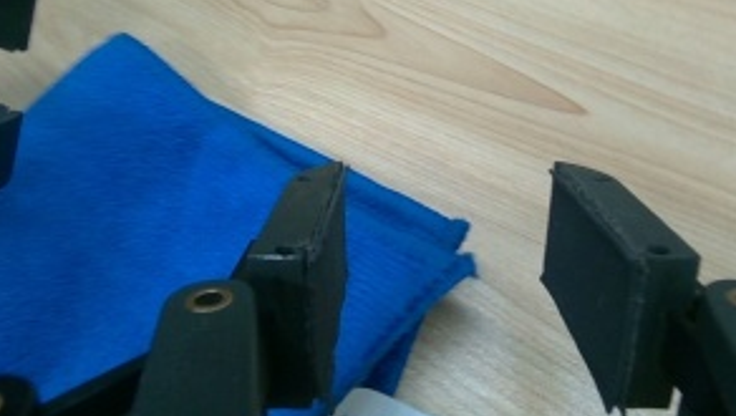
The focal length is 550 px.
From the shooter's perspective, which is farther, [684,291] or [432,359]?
[432,359]

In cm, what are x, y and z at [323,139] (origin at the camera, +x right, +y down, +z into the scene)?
(-1.3, -2.1, 17.1)

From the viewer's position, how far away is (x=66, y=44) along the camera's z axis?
0.678 feet

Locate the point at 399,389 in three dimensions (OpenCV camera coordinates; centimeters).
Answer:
(0.8, 4.4, 13.7)

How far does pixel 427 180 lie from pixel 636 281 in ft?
0.309

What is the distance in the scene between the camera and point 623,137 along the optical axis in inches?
6.17

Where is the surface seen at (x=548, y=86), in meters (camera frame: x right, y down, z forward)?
(0.057, -0.038, 0.168)

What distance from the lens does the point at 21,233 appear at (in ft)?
0.510

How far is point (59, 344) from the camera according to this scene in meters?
0.137

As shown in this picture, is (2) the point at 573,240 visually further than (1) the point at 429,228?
No

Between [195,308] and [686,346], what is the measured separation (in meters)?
0.061

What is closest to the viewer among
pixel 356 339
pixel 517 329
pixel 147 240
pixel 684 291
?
pixel 684 291

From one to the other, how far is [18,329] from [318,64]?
0.113 metres

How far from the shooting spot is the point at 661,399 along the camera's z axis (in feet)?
0.248

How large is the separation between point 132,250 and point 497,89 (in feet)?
0.389

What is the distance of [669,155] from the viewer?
0.152 meters

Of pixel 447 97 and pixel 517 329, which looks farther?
pixel 447 97

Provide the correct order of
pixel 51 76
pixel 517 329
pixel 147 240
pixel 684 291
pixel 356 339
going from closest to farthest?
pixel 684 291 < pixel 356 339 < pixel 517 329 < pixel 147 240 < pixel 51 76

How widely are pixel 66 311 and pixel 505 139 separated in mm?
128

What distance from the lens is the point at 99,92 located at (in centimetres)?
17.0

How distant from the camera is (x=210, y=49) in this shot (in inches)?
7.68

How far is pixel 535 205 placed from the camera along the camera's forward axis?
0.152 m

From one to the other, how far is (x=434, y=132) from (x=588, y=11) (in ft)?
0.233
